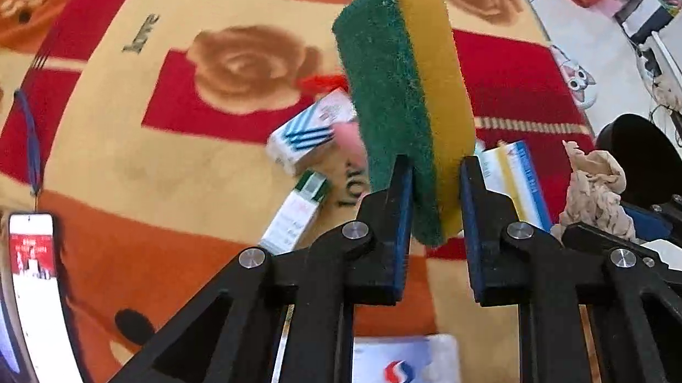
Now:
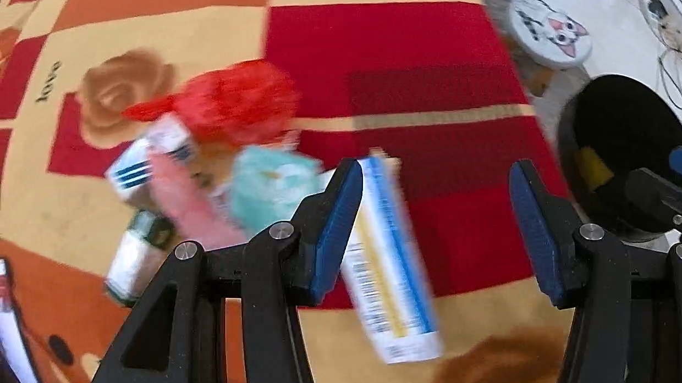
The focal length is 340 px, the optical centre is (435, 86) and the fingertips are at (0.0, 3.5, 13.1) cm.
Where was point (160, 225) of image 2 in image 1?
[325, 188]
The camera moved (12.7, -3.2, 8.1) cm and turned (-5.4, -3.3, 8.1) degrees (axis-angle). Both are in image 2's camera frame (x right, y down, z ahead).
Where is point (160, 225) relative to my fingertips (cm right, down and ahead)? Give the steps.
Same point in image 1: (325, 188)
Lens distortion: too large to triangulate
Depth by eye ≈ 15.3 cm
Right of the camera ≈ -18.0 cm
Down from the camera ≈ 9.1 cm
Offset = (right, down, depth) − fingertips = (-18.0, 9.1, 15.3) − (0.0, 3.5, 13.1) = (-18.0, 5.6, 2.2) cm
Between the fingers? no
